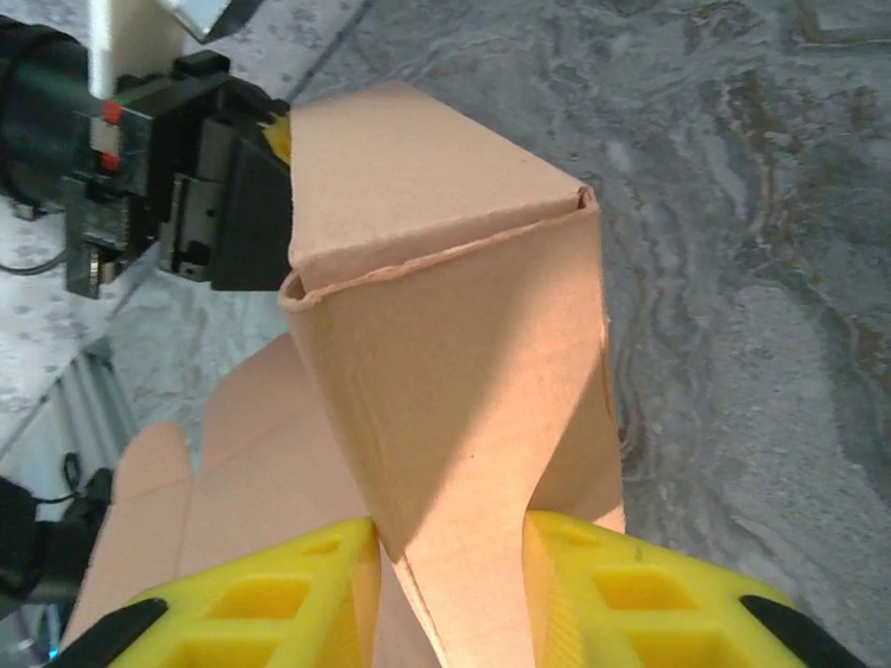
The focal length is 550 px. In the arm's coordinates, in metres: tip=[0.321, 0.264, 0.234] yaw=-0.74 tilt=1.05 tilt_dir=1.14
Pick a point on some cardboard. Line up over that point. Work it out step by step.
Cardboard: pixel (443, 288)
Going straight down, the gripper lands at: (453, 540)
Offset right in the picture ~ 0.020 m
Offset up in the picture ~ 0.021 m
Picture right, in the arm's axes = (cos(yaw), sin(yaw)) = (cos(-0.74), sin(-0.74)) = (0.738, -0.674)
Picture up, in the arm's axes = (-sin(yaw), cos(yaw)) = (0.674, 0.738)
Move = offset right * picture right + offset up * picture up = 0.020 * (0.738, -0.674) + 0.021 * (0.674, 0.738) = (0.029, 0.002) m
Goal = tip + move = (0.321, 0.264) + (0.029, 0.002) = (0.350, 0.266) m
Length of the move = sqrt(0.029**2 + 0.002**2) = 0.029 m
Lined up before the move (within 0.02 m)? 0.029 >= 0.02, so no
